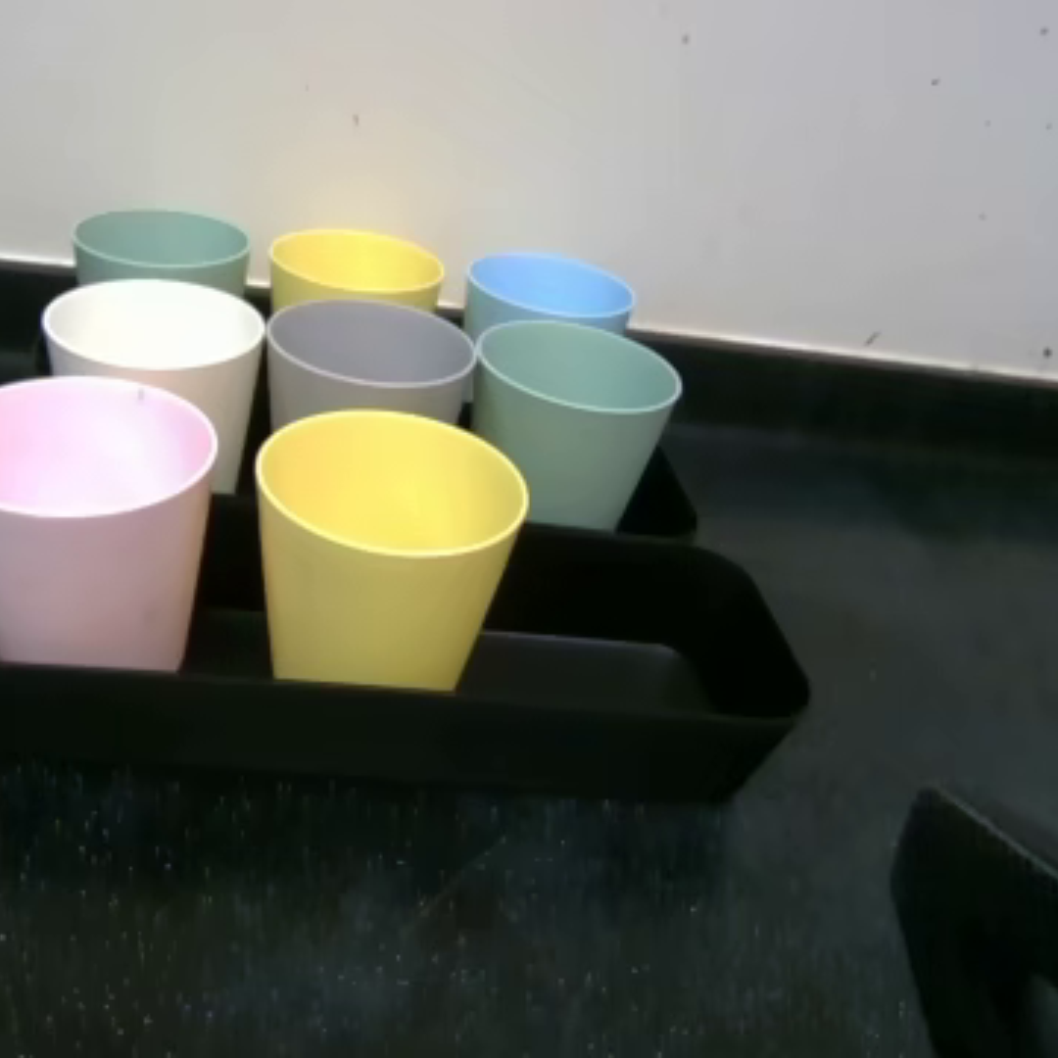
If the green cup at pixel (574, 362) slides right in the image, does the sideways gap between it and the pink cup at pixel (72, 456) get smaller? Answer: no
Starting your eye at the pink cup at pixel (72, 456) in the image and moving it to the green cup at pixel (574, 362), does your gaze move right or left? Answer: right
